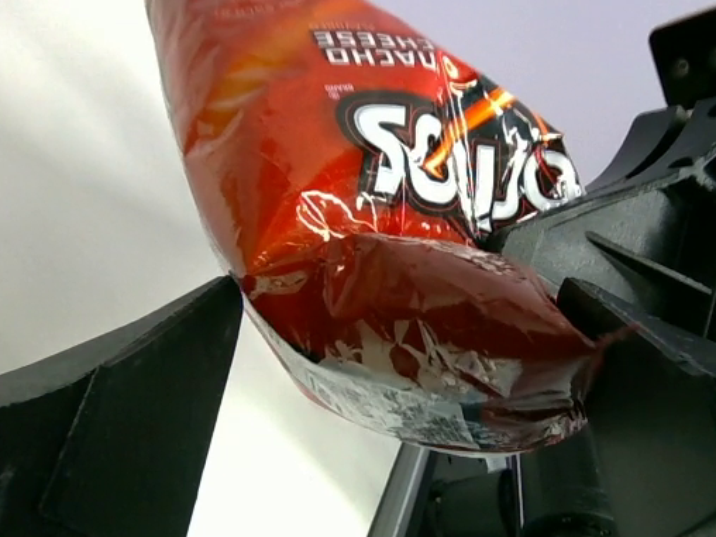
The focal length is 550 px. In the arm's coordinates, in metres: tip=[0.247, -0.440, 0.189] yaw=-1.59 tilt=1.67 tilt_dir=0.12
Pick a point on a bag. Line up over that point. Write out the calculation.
Bag: pixel (354, 159)
Going straight down, the gripper lands at: (43, 471)
Gap right in the image ≈ -0.038 m (measured parallel to the ground, though from here the point appears right of the landing spot)
Gap up in the image ≈ 0.007 m
Image right, in the arm's axes = (cos(yaw), sin(yaw)) = (cos(-1.59), sin(-1.59)) = (-0.019, -1.000)
Image up, in the arm's axes = (-sin(yaw), cos(yaw)) = (1.000, -0.019)
Move = gap right · image right + gap up · image up = -0.038 · (-0.019, -1.000) + 0.007 · (1.000, -0.019) = (0.008, 0.038) m
Target = tip + move = (0.247, -0.440) + (0.008, 0.038) = (0.255, -0.402) m
Distance to move = √(0.008² + 0.038²) = 0.039 m
Already lined up (within 0.02 m)? 0.039 ≥ 0.02, so no
